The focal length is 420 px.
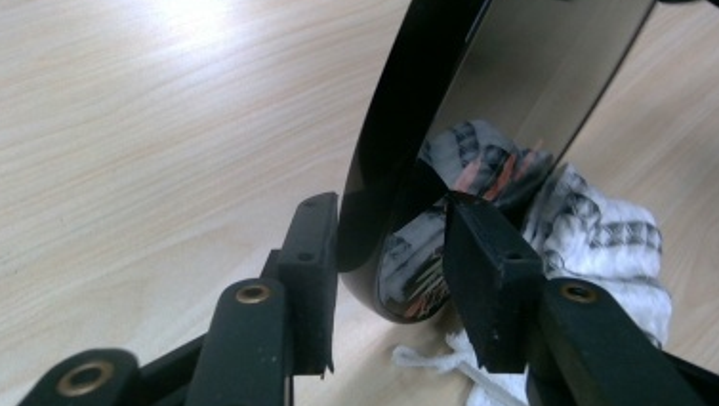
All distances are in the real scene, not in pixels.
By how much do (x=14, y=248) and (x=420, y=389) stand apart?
0.20 metres

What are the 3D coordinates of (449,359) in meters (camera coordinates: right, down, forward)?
(0.043, 0.075, 0.200)

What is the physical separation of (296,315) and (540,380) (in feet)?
0.14

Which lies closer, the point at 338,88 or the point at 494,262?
the point at 494,262

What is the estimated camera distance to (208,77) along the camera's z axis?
26.9cm

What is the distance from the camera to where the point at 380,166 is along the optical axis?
0.285 ft

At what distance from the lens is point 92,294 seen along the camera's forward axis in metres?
0.19

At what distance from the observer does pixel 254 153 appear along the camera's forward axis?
24.4 cm

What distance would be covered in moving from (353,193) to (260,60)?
224mm

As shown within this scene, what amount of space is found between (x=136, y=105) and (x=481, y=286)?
24.4cm

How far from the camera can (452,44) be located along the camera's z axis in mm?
72

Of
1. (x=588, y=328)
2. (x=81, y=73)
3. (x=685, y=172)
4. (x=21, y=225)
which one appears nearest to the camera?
(x=588, y=328)

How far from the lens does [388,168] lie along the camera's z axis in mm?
86

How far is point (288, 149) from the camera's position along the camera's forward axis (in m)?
0.25

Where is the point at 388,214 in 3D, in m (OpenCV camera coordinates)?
(0.006, 0.002, 0.092)

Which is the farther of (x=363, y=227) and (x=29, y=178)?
(x=29, y=178)

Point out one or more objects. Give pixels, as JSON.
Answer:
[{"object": "cloth", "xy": [607, 237]}]

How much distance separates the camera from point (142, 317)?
188 millimetres
